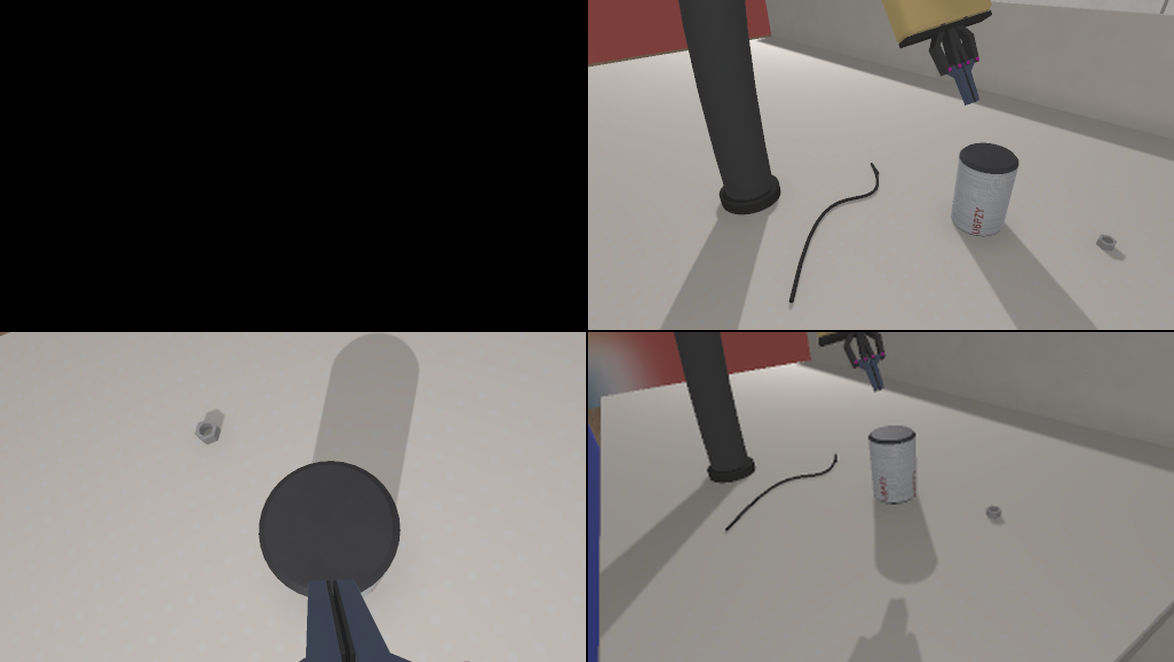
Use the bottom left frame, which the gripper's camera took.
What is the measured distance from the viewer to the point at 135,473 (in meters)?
0.34

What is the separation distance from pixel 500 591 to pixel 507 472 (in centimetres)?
9.4

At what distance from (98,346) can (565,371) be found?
0.46 meters

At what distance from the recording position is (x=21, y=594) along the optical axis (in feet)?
1.07

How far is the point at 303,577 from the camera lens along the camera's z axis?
177 millimetres

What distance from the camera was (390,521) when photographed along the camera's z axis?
7.00 inches

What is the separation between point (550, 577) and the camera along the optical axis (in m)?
0.25

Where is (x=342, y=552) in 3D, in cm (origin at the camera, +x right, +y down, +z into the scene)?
(2.5, 2.7, 17.8)

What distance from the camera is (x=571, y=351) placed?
0.30 meters

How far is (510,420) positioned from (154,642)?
1.132 feet

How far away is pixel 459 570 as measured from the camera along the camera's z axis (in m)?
0.27

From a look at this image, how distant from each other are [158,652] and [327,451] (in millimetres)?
215

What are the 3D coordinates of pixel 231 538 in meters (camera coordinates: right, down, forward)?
(-0.051, 0.035, 0.307)

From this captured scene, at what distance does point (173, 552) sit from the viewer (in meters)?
0.31

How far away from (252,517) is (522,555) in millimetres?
213

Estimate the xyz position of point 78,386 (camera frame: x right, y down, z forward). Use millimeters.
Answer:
(-228, -117, 389)

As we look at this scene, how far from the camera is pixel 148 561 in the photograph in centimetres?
31.4

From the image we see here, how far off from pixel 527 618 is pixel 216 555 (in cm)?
24.0
